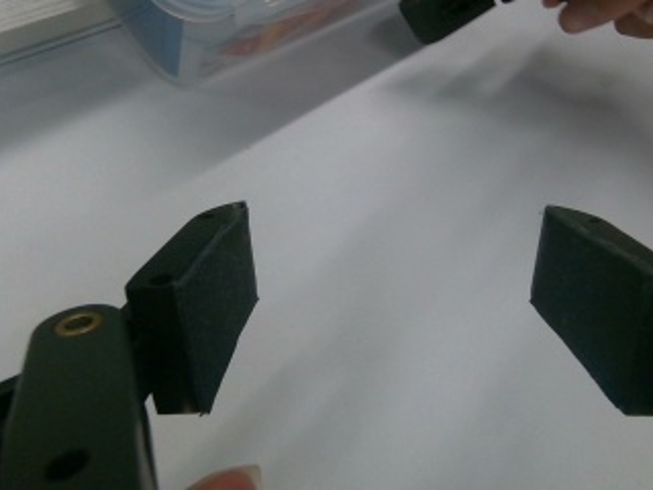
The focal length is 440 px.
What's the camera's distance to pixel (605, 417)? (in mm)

157

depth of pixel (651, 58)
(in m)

0.285

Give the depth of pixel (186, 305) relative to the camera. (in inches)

3.0

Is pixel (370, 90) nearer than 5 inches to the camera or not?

No.

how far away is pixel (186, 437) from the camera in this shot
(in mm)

140

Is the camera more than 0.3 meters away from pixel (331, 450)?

No.

